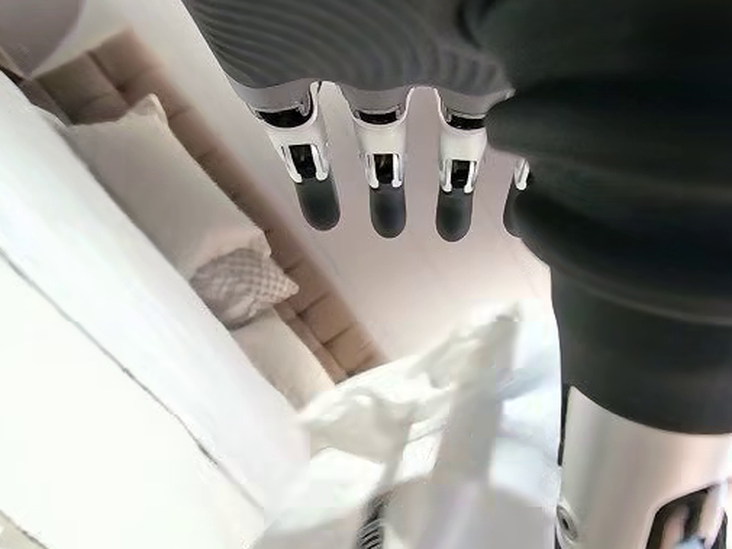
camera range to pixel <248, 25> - 0.08 m
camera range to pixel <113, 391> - 0.80 m
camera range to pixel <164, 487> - 0.74 m
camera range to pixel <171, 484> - 0.76 m
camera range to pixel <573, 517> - 0.09 m
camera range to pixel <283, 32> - 0.08 m
